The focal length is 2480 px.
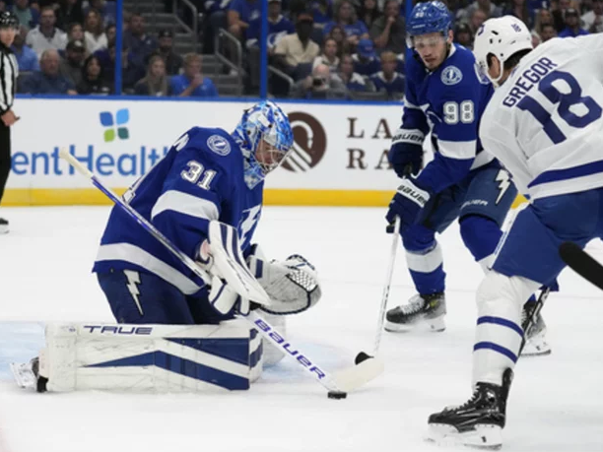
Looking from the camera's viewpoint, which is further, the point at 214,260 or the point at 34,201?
the point at 34,201

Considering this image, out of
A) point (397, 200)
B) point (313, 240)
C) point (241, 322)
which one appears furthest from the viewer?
point (313, 240)

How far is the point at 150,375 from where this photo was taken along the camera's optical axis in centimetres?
662

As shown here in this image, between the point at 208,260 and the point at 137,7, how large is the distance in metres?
12.5

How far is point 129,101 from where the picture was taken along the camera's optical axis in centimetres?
1774

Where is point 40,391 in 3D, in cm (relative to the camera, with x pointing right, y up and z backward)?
(-70, -44, -662)

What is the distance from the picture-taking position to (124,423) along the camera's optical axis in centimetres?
601

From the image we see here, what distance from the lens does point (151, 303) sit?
274 inches

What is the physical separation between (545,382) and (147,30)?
11.7 m

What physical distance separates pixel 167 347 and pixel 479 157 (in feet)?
8.00

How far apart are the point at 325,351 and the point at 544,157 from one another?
92.8 inches

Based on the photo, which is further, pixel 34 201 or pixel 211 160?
pixel 34 201

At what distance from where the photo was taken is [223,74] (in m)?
18.9

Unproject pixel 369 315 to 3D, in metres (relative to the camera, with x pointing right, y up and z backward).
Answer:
(0.27, -0.35, -9.69)

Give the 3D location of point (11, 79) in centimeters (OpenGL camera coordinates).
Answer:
(-169, 85, -1443)

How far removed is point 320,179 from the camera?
1850 centimetres

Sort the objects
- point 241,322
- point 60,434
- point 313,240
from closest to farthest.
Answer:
point 60,434 → point 241,322 → point 313,240

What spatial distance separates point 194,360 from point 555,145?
1272mm

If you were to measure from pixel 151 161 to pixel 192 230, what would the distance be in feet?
37.0

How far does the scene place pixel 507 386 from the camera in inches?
227

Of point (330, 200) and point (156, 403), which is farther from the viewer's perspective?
point (330, 200)

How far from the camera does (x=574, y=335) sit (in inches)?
356

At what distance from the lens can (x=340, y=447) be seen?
5715mm
